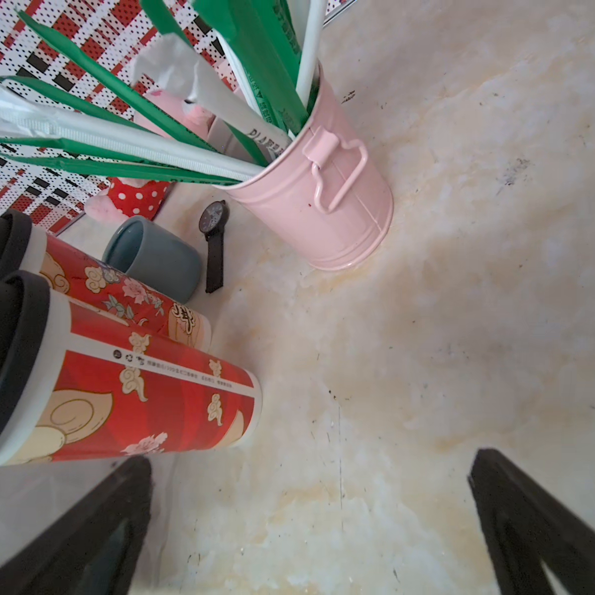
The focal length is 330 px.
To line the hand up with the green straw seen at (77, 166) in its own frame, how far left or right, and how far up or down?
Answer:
In the gripper's own frame, pointing the fingers straight at the green straw seen at (77, 166) calls for a shift of 10.6 cm to the left and 6.8 cm up.
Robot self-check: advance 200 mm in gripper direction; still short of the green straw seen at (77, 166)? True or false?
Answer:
false
